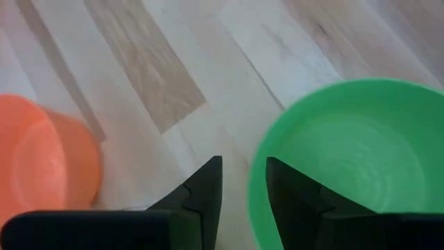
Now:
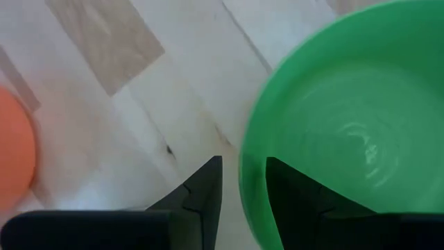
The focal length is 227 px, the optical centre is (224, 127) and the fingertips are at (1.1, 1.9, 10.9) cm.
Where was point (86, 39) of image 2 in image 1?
[146, 89]
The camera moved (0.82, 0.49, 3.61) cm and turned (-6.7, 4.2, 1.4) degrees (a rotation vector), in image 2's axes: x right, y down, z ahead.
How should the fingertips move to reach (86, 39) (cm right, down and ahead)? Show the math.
Same point in image 1: (146, 89)
Lens distortion: small
Without the rotation = (146, 89) rotated by (6.7, -4.2, -1.4) degrees = (123, 62)
Disparity in x = 123 - 86 = 37 px
Pixels from centre = 123 - 224 = -101 px
Depth = (focal length · move right - pixels from centre · move ahead) / disparity = (227 · 0.82 - (-101) · 3.61) / 37 = (186.14 - (-364.61)) / 37 = 550.75 / 37 = 14.9 cm
Right of the camera = (x - centre x) · depth / focal length = (86 - 224) · 14.9 / 227 = -9.1 cm
Down from the camera = (y - centre y) · depth / focal length = (39 - 127) · 14.9 / 227 = -5.8 cm
From the fingertips = (right, down, depth) - fingertips = (-9.1, -5.8, 14.9) - (1.1, 1.9, 10.9) = (-10.2, -7.7, 4.0) cm
Would closing now pinch that exact spot? no
